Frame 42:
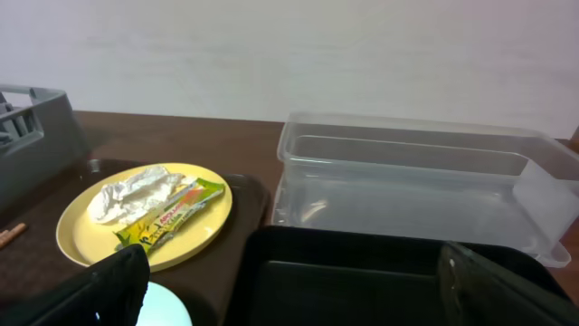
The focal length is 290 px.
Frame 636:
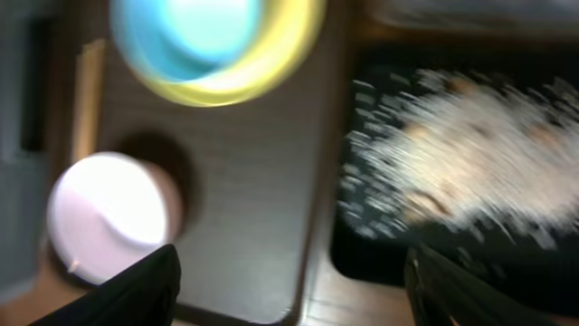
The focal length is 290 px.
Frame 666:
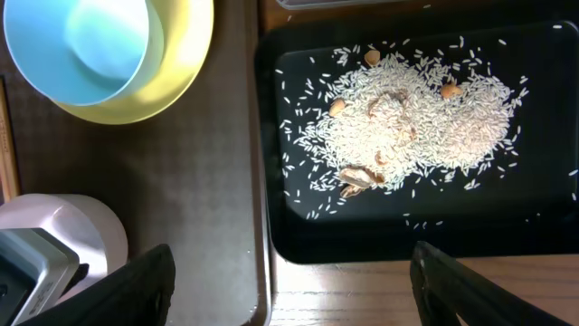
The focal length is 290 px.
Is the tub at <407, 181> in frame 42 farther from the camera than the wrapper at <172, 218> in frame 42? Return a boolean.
True

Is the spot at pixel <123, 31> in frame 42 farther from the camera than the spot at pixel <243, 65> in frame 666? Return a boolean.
True

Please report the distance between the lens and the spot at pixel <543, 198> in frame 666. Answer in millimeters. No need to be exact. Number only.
250

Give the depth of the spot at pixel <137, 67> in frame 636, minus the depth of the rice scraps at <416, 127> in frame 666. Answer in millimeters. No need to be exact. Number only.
48

